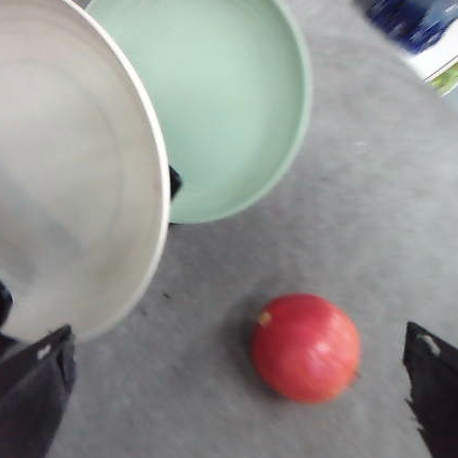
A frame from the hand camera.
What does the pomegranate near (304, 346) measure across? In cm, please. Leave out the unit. 8.2
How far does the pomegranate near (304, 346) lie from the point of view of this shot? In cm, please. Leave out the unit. 34.3
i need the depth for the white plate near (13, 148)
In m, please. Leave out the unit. 0.319
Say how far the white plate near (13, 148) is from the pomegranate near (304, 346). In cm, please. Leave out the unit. 23.8
